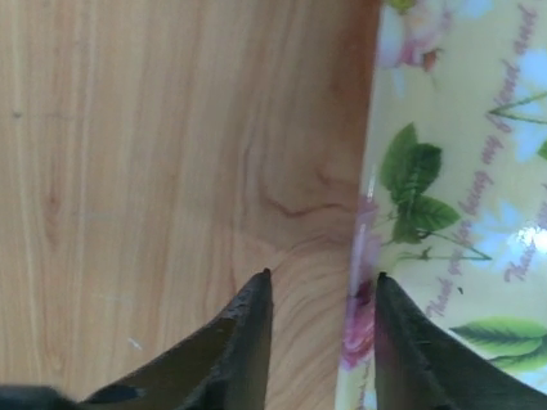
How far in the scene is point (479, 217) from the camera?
0.437ft

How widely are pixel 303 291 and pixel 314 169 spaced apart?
0.044 meters

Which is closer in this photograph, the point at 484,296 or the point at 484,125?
the point at 484,125

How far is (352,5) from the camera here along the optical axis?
12.2 cm

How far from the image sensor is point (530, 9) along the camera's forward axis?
105 mm

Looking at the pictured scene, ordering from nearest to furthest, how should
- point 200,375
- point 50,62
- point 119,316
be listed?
point 200,375 → point 50,62 → point 119,316

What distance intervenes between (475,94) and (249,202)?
70 millimetres

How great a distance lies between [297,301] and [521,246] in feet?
0.236

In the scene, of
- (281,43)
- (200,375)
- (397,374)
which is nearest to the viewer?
(200,375)

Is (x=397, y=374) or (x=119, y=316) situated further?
(x=119, y=316)

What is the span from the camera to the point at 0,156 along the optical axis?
184 mm

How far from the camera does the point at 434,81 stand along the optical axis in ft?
0.392

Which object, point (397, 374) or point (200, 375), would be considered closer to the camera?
point (200, 375)

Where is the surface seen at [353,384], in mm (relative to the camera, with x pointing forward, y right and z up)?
(174, 26, -58)

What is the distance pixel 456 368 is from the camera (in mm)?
83

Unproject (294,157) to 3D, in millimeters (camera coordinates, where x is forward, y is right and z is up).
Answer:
(148, 6, 12)

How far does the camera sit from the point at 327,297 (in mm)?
171

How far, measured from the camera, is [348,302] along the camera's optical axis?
15.7 cm

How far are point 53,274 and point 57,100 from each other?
73 mm

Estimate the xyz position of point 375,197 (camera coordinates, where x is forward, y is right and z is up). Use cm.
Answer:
(13.4, 2.5, 0.2)

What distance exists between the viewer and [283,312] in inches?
7.10

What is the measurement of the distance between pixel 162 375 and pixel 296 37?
83mm

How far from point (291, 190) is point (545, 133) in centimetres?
6.7
